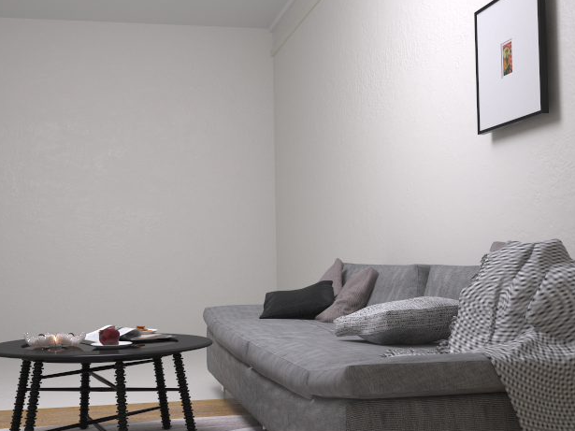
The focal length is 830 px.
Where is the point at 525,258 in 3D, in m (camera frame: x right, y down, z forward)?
(0.77, 0.14, 2.68)

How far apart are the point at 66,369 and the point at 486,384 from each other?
14.8 ft

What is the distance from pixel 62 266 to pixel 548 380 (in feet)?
21.3

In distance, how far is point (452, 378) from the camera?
7.38 feet

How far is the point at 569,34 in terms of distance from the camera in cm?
324

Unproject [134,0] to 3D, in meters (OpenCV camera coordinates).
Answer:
(-1.42, -1.99, 7.65)

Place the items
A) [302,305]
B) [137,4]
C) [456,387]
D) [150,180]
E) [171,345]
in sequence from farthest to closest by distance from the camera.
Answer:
1. [150,180]
2. [137,4]
3. [302,305]
4. [171,345]
5. [456,387]

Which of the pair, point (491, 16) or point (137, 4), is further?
point (137, 4)

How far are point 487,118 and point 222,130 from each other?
501 centimetres

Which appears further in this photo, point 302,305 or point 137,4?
point 137,4

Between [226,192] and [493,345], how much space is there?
6119mm

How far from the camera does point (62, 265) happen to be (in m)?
8.08

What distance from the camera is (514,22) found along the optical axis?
11.6 ft

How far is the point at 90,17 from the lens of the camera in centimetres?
814

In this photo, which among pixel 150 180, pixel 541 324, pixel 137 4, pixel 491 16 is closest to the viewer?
pixel 541 324

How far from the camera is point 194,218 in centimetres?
839

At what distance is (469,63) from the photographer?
410 cm

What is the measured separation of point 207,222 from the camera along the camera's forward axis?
8.42 metres

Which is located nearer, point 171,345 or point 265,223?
point 171,345

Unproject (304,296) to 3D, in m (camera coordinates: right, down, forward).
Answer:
(0.09, 0.45, 4.56)

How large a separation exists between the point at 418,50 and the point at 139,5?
3.86 meters

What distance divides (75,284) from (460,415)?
20.8 ft

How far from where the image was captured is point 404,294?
394 cm
